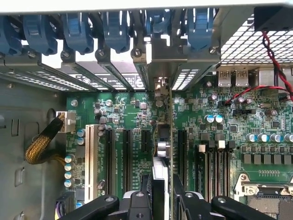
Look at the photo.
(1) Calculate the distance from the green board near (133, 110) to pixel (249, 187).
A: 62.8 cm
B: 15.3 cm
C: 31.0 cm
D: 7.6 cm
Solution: B
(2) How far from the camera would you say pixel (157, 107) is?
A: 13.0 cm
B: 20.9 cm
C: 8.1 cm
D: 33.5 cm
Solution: B
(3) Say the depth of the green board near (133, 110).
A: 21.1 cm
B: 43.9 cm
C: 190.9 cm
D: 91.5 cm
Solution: A
